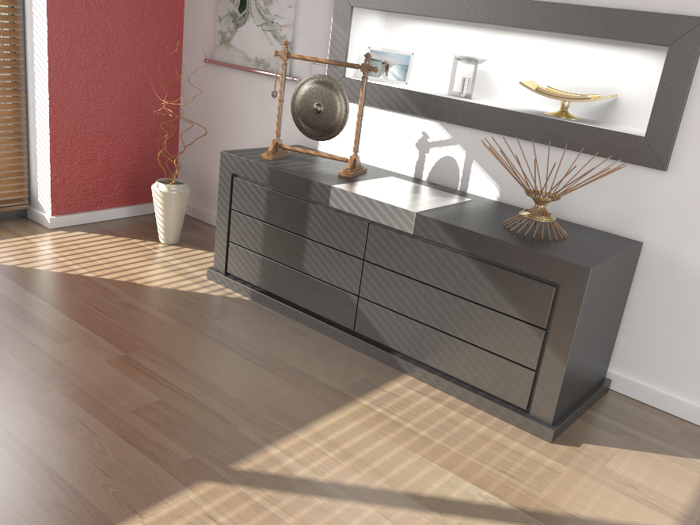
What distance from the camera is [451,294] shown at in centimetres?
247

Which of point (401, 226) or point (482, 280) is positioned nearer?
point (482, 280)

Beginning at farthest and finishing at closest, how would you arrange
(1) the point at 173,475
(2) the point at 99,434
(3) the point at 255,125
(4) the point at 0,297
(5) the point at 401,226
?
(3) the point at 255,125 → (4) the point at 0,297 → (5) the point at 401,226 → (2) the point at 99,434 → (1) the point at 173,475

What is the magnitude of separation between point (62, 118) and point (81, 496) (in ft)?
7.66

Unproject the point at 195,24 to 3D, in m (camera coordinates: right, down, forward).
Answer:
(-0.85, -1.31, 3.88)

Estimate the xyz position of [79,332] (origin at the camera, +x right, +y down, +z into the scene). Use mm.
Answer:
(-1010, 263, 2622)

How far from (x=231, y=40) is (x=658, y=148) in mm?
2236

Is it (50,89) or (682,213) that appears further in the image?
(50,89)

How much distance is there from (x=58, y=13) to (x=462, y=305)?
2.42 meters

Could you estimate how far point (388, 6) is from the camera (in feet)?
10.0

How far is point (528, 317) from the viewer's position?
2293 millimetres

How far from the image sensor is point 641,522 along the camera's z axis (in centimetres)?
197

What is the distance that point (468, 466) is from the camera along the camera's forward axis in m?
2.12

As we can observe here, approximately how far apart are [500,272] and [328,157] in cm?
103

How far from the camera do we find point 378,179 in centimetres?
294

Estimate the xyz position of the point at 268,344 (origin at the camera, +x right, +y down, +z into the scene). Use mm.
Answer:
(-319, 318, 2729)

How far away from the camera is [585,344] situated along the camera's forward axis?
234cm

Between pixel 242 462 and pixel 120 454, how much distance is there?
34cm

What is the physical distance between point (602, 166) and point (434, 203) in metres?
0.63

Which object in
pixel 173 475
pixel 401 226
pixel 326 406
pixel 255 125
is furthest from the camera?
pixel 255 125

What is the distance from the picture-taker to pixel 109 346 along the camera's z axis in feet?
8.37

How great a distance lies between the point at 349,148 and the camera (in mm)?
3352

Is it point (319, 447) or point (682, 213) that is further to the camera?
point (682, 213)
